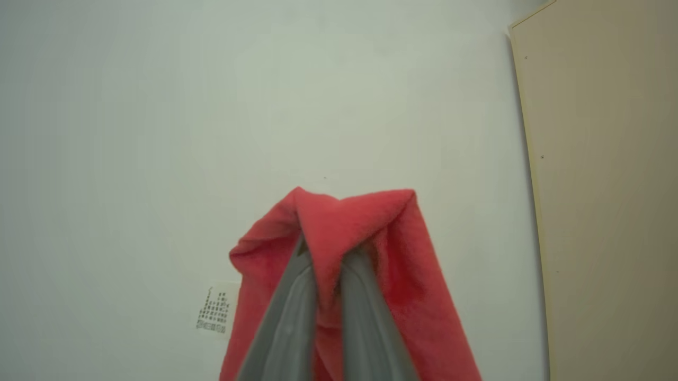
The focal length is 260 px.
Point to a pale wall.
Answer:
[159, 106]

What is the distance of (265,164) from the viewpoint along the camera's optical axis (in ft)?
1.64

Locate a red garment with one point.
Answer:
[371, 221]

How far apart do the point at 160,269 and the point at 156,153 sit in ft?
0.64

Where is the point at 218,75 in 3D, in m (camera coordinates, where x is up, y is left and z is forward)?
(0.258, 0.231, 0.487)

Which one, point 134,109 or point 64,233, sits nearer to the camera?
point 64,233

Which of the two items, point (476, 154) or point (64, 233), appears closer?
point (64, 233)

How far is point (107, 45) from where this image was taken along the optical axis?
1.415 ft

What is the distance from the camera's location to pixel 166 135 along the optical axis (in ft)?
1.47

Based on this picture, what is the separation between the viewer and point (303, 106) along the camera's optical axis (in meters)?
0.54

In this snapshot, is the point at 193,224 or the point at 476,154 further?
the point at 476,154

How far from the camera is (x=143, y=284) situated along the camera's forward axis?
1.333 feet

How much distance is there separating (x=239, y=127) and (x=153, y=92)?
153 millimetres

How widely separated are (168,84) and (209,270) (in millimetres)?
341

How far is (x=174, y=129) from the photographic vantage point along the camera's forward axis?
45.2cm

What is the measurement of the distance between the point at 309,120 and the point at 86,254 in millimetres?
433

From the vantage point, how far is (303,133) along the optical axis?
52.8 cm

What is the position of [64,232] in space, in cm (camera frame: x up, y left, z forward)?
(-2.9, 37.4, 33.6)

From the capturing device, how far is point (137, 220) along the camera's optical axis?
414 mm
